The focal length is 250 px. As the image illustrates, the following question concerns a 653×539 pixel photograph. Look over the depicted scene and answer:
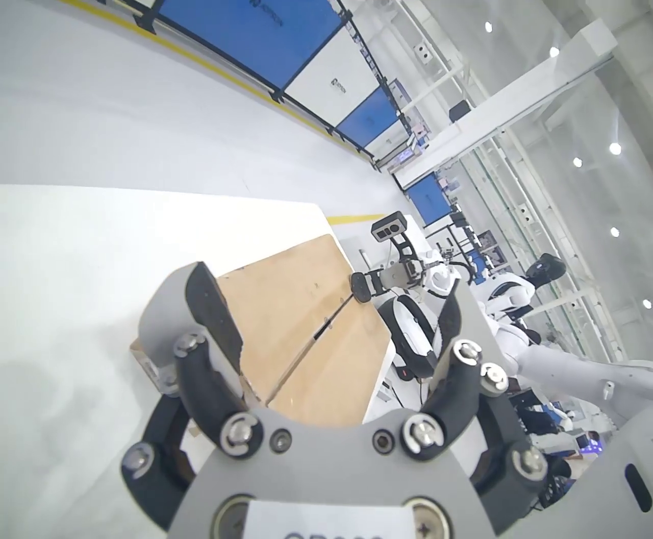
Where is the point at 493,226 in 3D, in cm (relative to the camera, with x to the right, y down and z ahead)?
(399.1, -106.2, 597.4)

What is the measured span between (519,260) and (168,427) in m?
7.495

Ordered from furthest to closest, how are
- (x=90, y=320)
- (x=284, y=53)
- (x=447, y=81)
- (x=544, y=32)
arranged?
(x=447, y=81), (x=544, y=32), (x=284, y=53), (x=90, y=320)

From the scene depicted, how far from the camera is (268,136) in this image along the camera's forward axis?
2278mm

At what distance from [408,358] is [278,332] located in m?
1.870

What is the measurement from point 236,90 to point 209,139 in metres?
0.989

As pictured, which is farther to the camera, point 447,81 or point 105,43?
point 447,81

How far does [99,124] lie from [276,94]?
7.169 feet

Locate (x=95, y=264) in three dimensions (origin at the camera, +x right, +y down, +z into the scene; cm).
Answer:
(-30.0, -0.6, 29.2)

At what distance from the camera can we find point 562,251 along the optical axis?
18.231 feet

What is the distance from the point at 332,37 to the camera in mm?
2341

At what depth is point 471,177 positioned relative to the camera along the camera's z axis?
5993 mm

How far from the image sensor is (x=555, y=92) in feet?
11.324

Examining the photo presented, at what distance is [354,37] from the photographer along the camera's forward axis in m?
2.453

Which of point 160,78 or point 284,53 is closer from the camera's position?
point 160,78

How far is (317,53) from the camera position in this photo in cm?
245.2

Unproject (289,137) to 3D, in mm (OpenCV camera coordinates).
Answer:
(-479, -1462, 2653)

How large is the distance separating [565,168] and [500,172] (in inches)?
52.02

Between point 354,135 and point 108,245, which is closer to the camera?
point 108,245

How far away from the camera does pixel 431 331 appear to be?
209.5 centimetres

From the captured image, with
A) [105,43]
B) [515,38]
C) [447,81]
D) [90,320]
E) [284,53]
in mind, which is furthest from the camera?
[447,81]

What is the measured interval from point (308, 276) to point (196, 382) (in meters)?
0.293

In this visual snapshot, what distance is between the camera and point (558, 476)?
9.967ft
